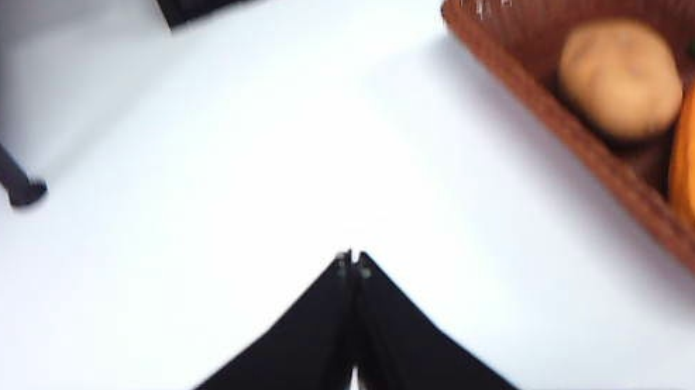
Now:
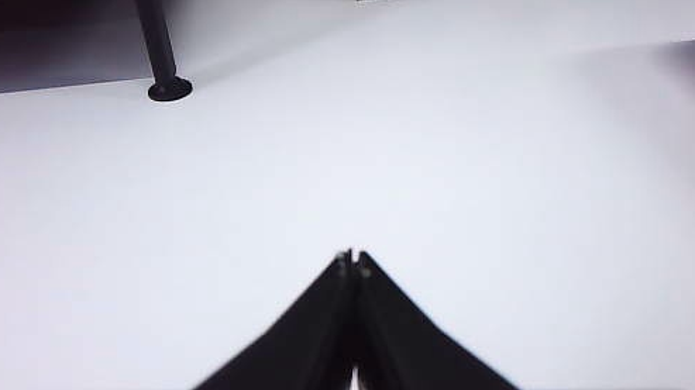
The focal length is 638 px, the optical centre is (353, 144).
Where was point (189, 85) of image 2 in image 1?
[43, 186]
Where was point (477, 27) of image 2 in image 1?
[282, 47]
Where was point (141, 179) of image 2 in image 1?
[32, 304]
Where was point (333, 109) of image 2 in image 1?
[174, 181]
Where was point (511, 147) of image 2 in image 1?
[320, 190]
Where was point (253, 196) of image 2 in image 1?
[128, 297]
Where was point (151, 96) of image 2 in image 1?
[12, 205]
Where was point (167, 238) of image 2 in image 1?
[70, 360]
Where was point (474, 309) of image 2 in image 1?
hidden
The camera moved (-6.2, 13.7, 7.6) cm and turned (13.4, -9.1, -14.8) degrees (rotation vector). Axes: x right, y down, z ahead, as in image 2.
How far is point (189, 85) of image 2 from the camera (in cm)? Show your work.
In image 1: (43, 186)
Lens distortion: small
With the camera's turn undone = (43, 186) rotated by (-13.4, 9.1, 14.8) degrees = (134, 265)
Parallax in y = 265 − 85 = 180 px
Pixels from centre = 265 − 144 = 121 px
Depth = (focal length × move down − pixels from centre × move ahead) / parallax = (638 × 13.7 − 121 × 7.6) / 180 = (8740.6 − 919.6) / 180 = 7821 / 180 = 43.5 cm
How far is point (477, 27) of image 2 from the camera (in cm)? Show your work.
In image 1: (282, 47)
Lens distortion: small
With the camera's turn undone = (282, 47) rotated by (-13.4, 9.1, 14.8) degrees = (391, 194)
Parallax in y = 194 − 27 = 167 px
Pixels from centre = 194 − 144 = 50 px
Depth = (focal length × move down − pixels from centre × move ahead) / parallax = (638 × 13.7 − 50 × 7.6) / 167 = (8740.6 − 380) / 167 = 8360.6 / 167 = 50.1 cm
